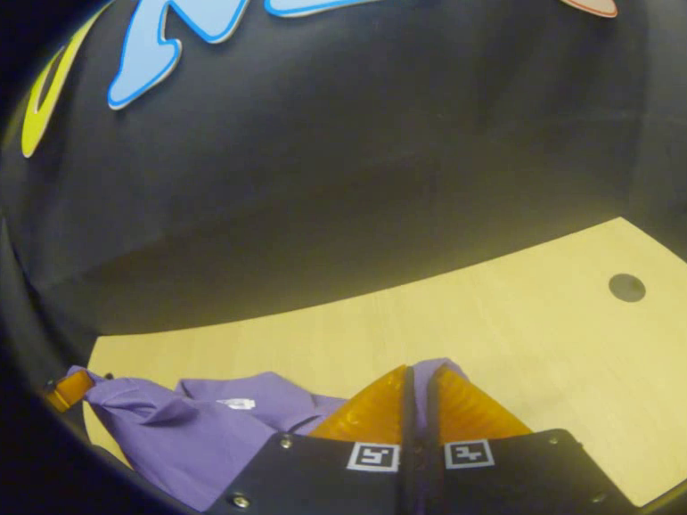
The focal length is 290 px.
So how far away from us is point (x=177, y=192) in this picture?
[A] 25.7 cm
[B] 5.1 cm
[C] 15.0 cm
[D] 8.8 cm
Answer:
A
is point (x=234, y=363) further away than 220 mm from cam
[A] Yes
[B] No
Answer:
A
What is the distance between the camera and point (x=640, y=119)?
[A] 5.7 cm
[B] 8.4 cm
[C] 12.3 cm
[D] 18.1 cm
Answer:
D
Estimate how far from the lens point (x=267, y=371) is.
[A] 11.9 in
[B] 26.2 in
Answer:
A
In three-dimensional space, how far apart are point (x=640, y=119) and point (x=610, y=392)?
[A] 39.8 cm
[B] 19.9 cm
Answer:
A
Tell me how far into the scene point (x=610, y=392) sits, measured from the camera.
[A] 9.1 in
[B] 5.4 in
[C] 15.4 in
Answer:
B
